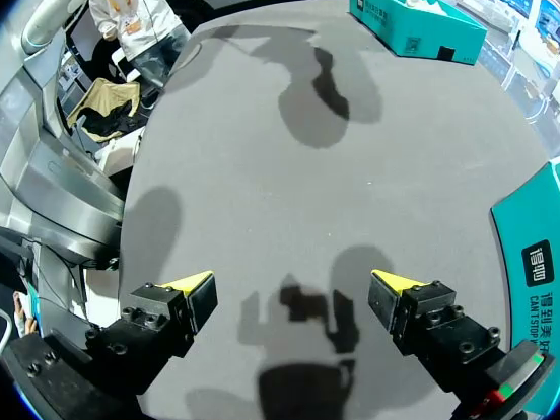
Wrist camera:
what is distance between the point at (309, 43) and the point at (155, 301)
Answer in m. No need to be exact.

0.59

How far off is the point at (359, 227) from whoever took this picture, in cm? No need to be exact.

25

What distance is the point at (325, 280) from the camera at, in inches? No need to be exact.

9

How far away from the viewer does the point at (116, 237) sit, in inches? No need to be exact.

23

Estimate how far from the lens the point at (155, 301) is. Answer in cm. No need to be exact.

7

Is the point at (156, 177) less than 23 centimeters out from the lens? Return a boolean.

False

